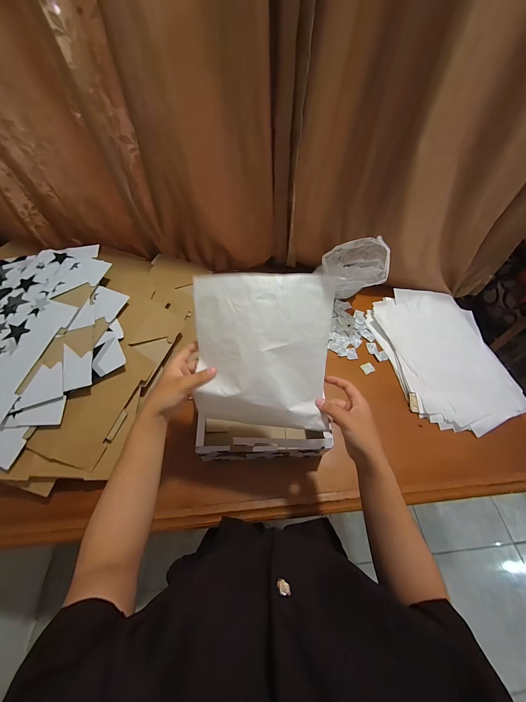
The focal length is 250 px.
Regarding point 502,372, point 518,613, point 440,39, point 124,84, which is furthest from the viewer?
point 518,613

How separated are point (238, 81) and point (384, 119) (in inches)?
12.04

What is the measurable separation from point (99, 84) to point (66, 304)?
44.5 cm

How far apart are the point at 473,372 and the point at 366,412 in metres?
0.517

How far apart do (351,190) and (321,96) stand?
213 millimetres

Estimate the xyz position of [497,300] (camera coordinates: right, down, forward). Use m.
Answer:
(1.375, -0.295, 1.489)

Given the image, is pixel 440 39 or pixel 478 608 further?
pixel 478 608

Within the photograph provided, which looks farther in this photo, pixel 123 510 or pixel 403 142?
pixel 403 142

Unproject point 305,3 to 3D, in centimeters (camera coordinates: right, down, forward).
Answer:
(6.5, -53.2, 39.0)

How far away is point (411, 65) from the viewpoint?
0.454m

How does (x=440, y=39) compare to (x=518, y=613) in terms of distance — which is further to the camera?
(x=518, y=613)

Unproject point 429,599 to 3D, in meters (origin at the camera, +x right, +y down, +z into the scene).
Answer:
(0.191, 0.285, 0.291)

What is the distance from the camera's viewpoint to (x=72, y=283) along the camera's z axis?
625 millimetres

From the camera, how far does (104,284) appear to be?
66.5 cm

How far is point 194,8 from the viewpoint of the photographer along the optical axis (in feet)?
1.339

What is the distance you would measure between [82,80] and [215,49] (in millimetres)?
256

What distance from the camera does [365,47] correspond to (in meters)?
0.464

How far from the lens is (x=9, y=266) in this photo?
0.654 m

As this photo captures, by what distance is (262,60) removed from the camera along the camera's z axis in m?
0.455

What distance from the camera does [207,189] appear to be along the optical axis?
652 mm

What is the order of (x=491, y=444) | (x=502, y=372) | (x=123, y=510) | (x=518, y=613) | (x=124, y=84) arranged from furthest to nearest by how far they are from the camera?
(x=518, y=613)
(x=502, y=372)
(x=491, y=444)
(x=124, y=84)
(x=123, y=510)

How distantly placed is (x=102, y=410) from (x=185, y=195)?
22.29 inches

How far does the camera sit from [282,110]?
516mm
